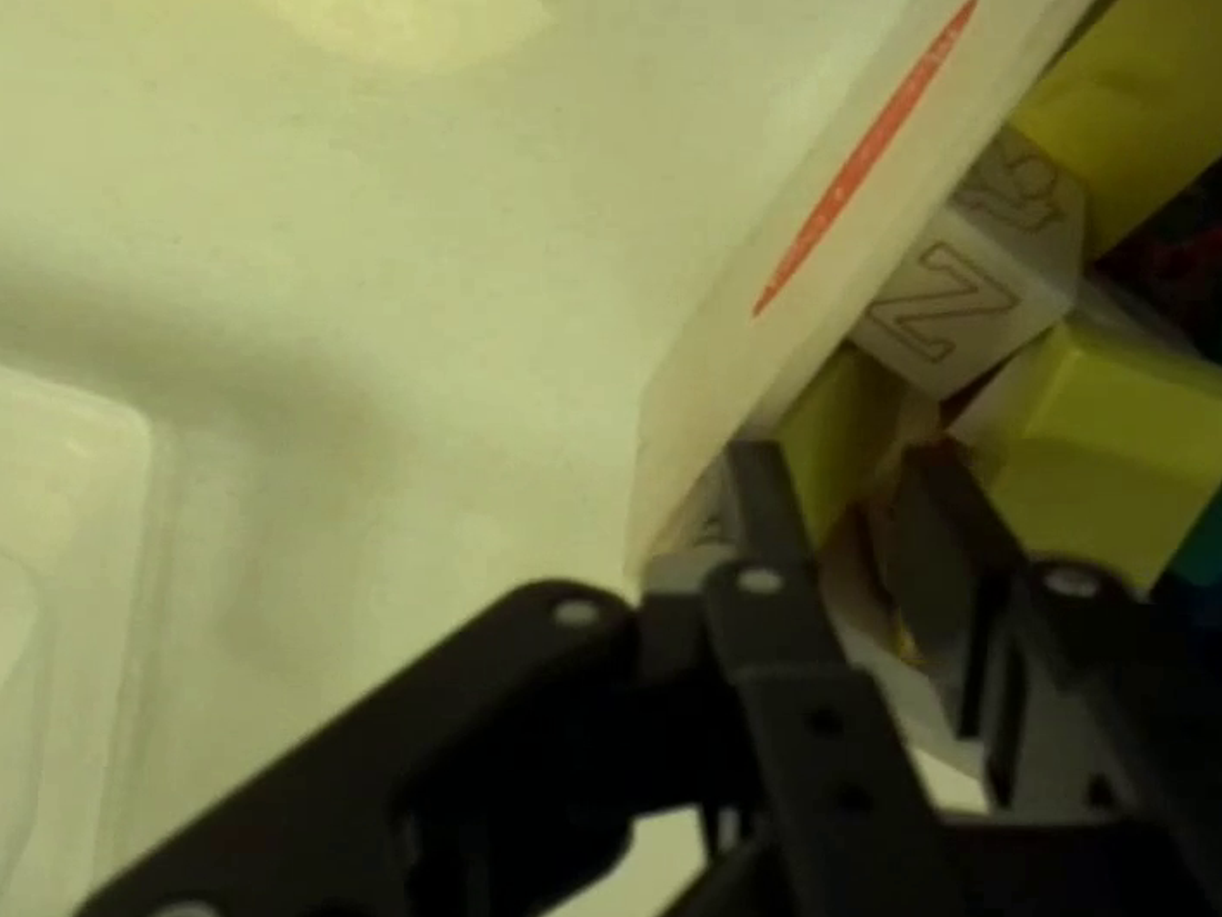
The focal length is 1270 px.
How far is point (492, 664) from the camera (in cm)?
11.2
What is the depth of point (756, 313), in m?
0.189
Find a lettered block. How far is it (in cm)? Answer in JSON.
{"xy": [977, 296], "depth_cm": 18.1}
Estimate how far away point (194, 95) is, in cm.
21.9
